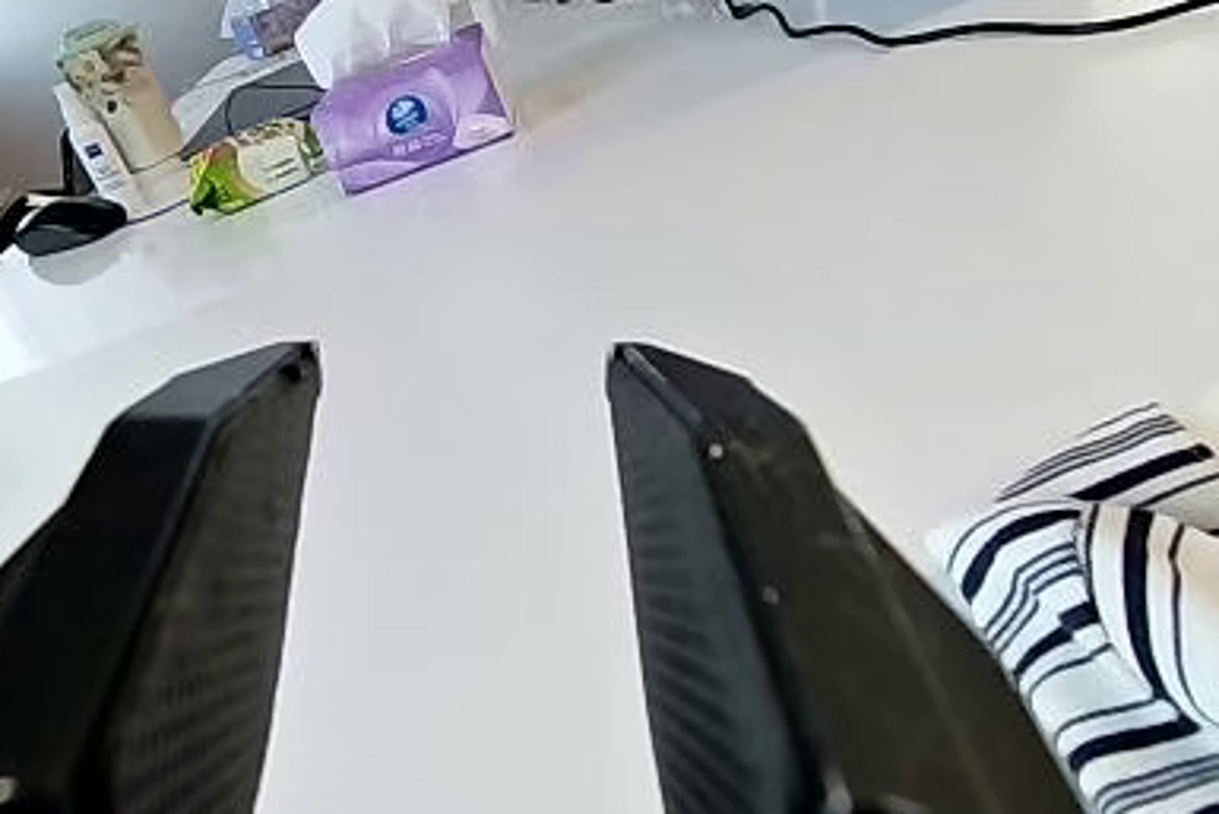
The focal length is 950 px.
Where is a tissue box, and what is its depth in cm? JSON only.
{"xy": [397, 118], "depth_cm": 60.0}
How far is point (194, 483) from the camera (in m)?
0.069
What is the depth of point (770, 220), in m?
0.371
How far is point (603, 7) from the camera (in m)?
0.878
